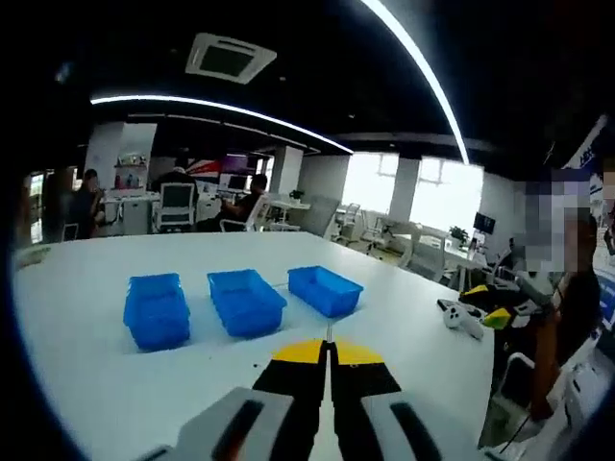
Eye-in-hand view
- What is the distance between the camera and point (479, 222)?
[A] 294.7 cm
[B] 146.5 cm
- [A]
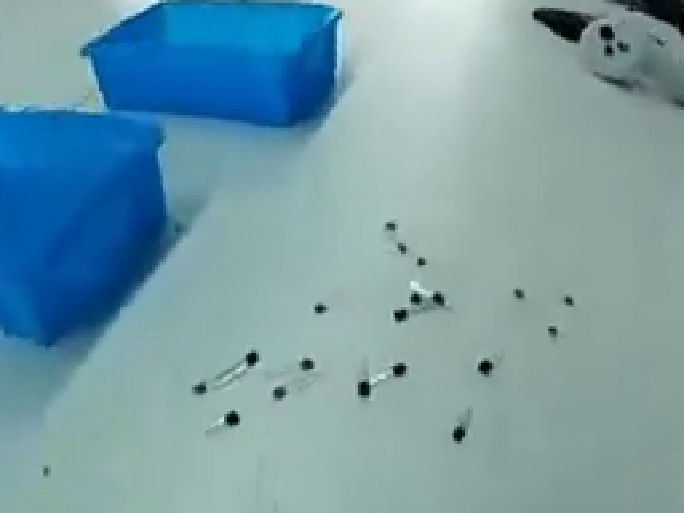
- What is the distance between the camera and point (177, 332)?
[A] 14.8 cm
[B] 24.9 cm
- [B]
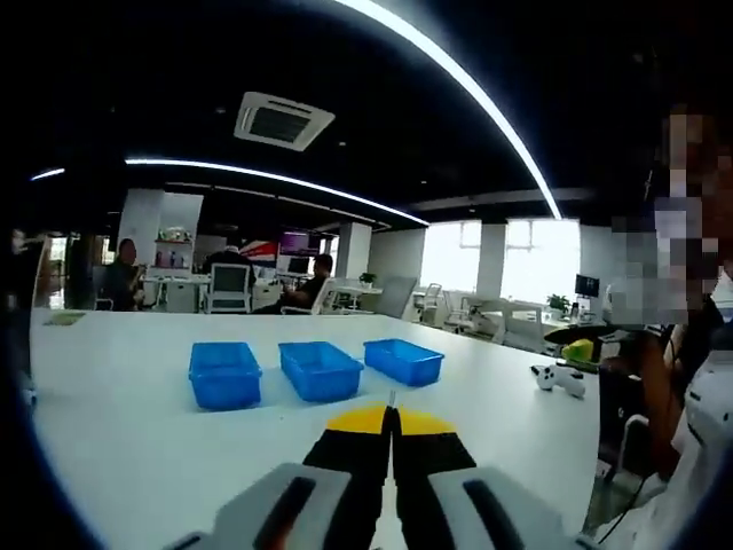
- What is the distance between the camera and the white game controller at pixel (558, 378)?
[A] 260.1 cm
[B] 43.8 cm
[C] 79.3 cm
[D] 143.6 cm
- [B]
